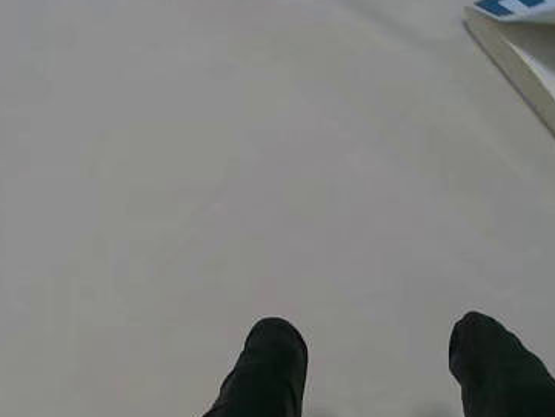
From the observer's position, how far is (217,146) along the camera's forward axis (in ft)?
0.950

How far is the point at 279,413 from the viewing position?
7.7 cm

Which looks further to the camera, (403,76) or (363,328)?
(403,76)

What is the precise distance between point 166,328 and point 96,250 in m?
0.055

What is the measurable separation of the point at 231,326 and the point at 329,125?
10.0 cm

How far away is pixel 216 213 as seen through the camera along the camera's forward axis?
0.268 meters

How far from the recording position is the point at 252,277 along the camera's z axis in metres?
0.245

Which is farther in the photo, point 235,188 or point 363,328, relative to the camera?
point 235,188

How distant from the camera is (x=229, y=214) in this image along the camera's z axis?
0.870 ft

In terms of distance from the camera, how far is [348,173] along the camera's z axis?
261mm

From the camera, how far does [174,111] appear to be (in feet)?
1.018

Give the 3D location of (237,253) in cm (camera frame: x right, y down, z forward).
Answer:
(-1.6, 1.8, 25.3)

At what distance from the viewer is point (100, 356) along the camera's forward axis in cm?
24.3

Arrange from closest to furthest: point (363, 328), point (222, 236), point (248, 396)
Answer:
point (248, 396), point (363, 328), point (222, 236)

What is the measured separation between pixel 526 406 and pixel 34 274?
24.2cm

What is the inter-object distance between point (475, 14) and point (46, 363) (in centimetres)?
23.5

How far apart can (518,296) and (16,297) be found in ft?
0.662

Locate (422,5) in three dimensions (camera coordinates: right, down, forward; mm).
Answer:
(70, -97, 306)

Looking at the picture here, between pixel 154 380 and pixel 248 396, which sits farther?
pixel 154 380

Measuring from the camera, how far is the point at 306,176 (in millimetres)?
266

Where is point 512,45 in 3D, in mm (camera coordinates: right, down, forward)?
(100, -69, 266)

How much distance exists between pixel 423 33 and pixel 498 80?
47 millimetres

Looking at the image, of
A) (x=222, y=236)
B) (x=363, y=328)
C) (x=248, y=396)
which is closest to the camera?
(x=248, y=396)
